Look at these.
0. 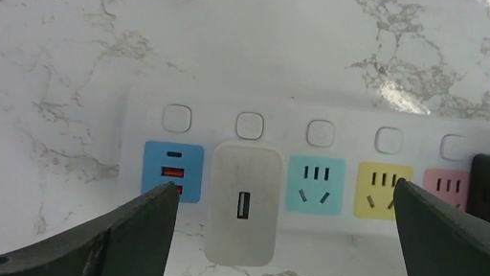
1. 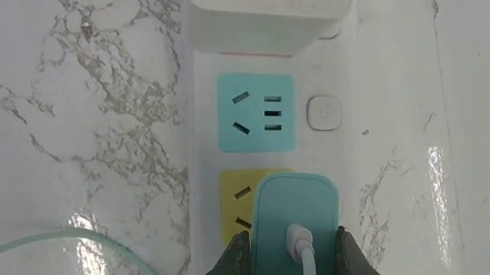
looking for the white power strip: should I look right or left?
right

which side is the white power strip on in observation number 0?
right

